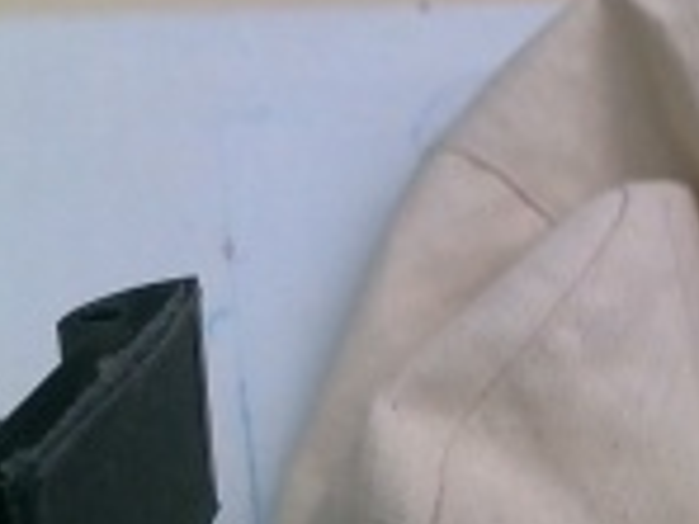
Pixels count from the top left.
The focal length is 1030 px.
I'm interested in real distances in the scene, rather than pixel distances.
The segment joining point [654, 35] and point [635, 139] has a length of 2.5 centimetres.
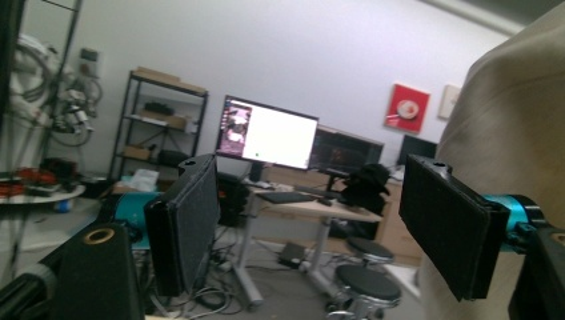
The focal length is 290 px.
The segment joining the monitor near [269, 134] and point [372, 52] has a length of 221.7 centimetres.
